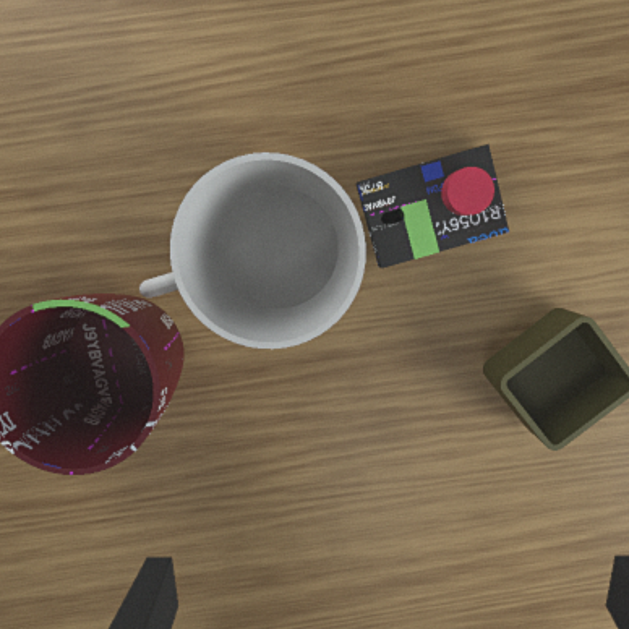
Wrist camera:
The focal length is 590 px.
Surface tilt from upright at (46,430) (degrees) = 3
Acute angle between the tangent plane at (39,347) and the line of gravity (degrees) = 6
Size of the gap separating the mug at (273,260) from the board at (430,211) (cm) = 1.5
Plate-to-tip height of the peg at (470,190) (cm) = 1.7
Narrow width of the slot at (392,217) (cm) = 0.8
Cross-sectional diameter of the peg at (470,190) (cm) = 2.7
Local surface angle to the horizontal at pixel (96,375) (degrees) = 0
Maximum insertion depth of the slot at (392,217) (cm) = 1.1
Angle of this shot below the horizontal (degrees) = 82
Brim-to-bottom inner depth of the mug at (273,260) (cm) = 7.3
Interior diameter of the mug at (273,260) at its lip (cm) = 9.3
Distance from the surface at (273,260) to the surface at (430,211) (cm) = 10.3
